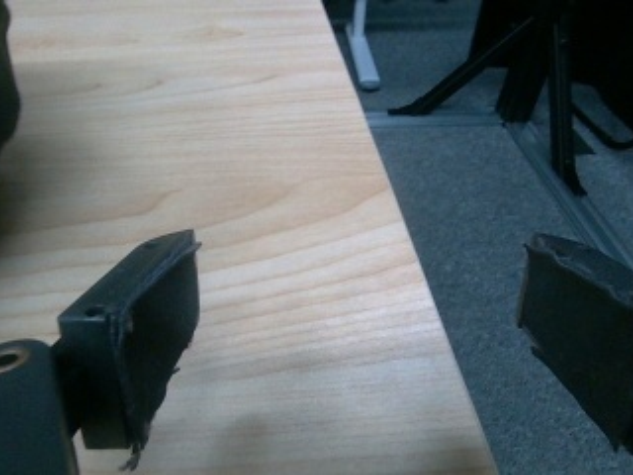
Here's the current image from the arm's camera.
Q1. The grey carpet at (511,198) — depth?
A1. Roughly 109.9 centimeters

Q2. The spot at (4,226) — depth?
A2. Roughly 16.5 centimeters

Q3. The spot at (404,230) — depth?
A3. Roughly 16.8 centimeters

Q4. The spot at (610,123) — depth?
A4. Roughly 129.2 centimeters

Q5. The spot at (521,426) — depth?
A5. Roughly 72.7 centimeters

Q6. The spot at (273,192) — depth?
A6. Roughly 18.1 centimeters

